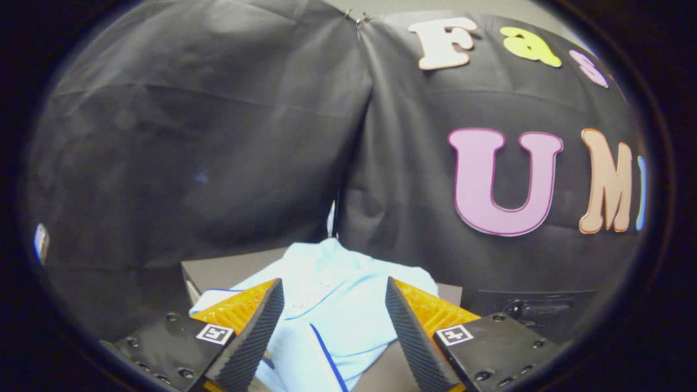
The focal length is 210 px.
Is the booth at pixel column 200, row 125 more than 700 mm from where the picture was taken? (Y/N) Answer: N
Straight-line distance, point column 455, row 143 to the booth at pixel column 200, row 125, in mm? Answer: 578 mm
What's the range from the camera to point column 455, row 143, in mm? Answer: 489 mm
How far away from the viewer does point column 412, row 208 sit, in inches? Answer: 22.5 in
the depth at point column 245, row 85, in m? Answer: 0.338 m
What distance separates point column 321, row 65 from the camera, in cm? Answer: 47.3 cm
